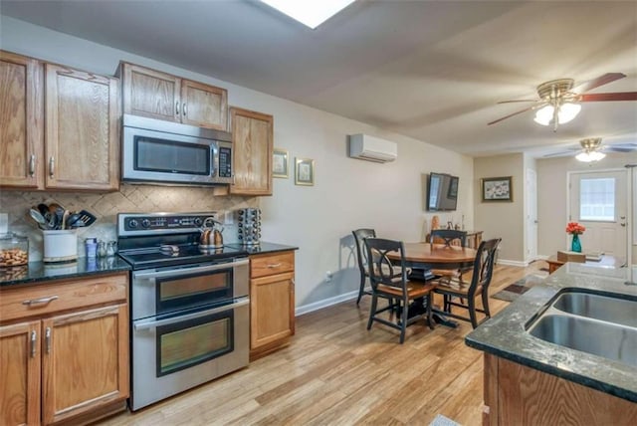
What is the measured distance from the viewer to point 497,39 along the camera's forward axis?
2.12 m

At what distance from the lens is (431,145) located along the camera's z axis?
5629 millimetres

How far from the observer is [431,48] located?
7.34ft

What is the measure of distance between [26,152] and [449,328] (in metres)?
3.64

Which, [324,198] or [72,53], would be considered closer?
[72,53]

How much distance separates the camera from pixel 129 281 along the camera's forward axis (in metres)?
1.84

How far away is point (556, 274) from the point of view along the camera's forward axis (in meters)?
1.71

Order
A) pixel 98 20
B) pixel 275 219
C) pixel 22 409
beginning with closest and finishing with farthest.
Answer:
pixel 22 409 < pixel 98 20 < pixel 275 219

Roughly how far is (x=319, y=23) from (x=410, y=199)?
12.4 ft

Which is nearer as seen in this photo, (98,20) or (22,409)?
(22,409)

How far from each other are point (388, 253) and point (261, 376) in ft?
5.35

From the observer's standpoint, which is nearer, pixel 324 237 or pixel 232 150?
pixel 232 150

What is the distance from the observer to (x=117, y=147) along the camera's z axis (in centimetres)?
204

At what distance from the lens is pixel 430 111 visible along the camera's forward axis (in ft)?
12.1

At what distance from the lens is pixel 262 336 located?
2.47 meters

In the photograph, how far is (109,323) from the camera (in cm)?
177

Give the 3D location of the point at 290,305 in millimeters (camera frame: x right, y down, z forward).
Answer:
(-246, 799, 2666)

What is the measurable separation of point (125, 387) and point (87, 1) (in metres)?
2.26

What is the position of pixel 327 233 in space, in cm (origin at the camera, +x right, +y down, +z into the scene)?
(12, 25, 382)

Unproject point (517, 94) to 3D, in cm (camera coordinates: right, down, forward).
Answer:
(200, -120, 310)

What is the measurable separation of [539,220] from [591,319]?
716 cm

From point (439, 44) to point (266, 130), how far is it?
5.02 feet

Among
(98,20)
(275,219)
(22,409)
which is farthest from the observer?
(275,219)
